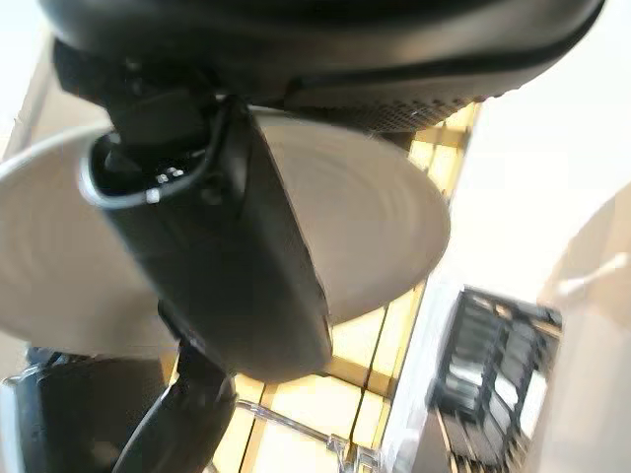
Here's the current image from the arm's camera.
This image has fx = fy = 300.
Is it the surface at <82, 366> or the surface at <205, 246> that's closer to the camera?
The surface at <205, 246>.
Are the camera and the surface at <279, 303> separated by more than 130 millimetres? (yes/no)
No.
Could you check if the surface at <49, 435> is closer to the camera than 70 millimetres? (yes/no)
No.
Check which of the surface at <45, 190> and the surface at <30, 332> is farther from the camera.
The surface at <30, 332>.
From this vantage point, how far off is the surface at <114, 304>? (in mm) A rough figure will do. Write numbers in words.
One hundred fifty-three millimetres.
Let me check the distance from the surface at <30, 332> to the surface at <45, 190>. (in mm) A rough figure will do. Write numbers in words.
Ninety-four millimetres.
